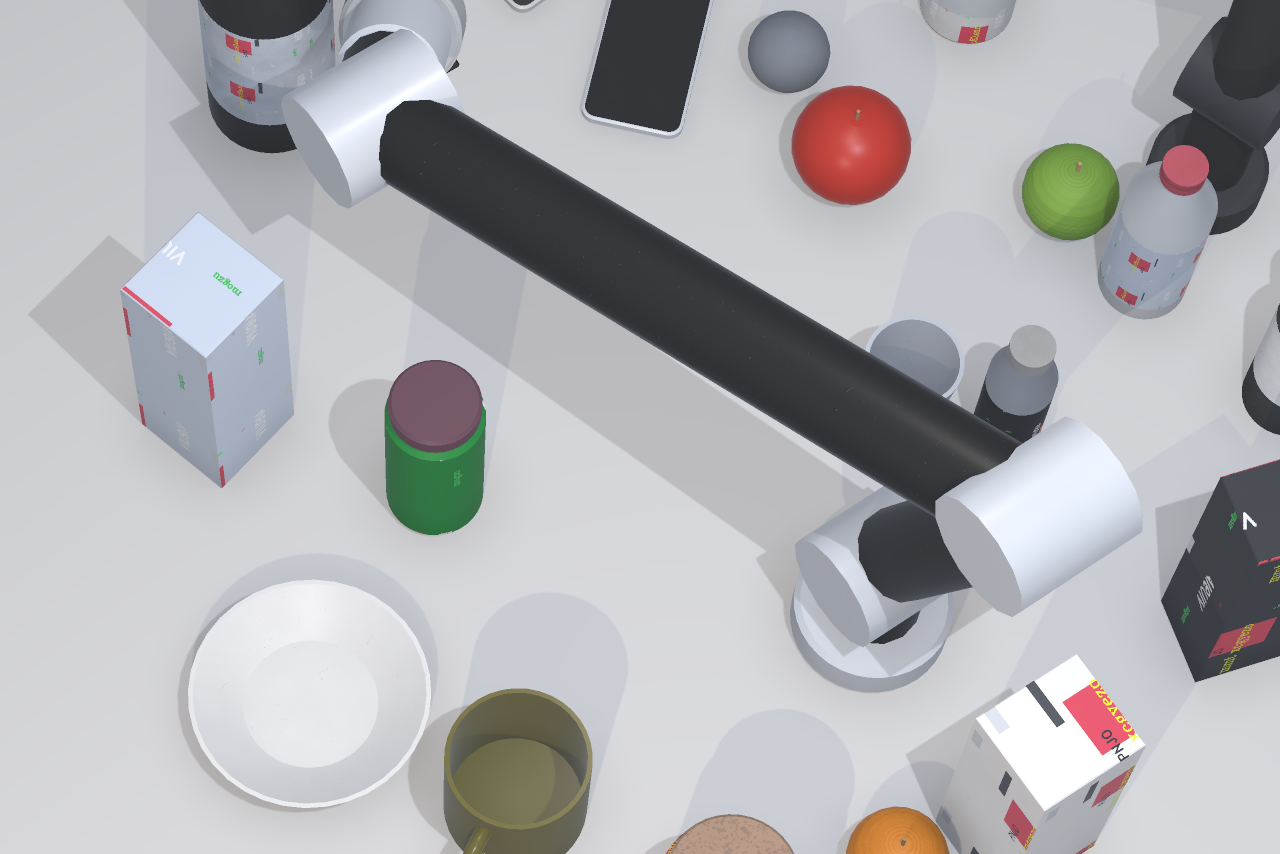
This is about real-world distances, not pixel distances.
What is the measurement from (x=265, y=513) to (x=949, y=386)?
455 millimetres

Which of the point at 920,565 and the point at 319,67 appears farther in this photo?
the point at 319,67

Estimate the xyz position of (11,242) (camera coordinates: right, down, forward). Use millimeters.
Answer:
(-423, -124, 2560)

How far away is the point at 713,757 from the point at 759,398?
34.3cm

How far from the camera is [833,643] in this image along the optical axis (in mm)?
2435

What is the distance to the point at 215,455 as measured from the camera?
2448 millimetres

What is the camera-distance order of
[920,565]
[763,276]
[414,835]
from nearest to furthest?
[920,565]
[414,835]
[763,276]

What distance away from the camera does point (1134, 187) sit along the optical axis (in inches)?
97.73

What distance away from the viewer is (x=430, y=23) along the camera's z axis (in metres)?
2.415

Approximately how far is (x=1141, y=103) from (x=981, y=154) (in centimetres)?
12.2

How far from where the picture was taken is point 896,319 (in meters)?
2.476

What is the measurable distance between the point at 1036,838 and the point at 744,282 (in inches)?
15.06

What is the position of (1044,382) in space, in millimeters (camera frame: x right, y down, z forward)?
(258, -28, 2430)

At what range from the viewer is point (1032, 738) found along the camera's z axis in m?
2.244

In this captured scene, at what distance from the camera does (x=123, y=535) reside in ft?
8.129

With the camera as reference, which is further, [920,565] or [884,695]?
[884,695]

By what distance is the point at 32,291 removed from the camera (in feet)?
8.352
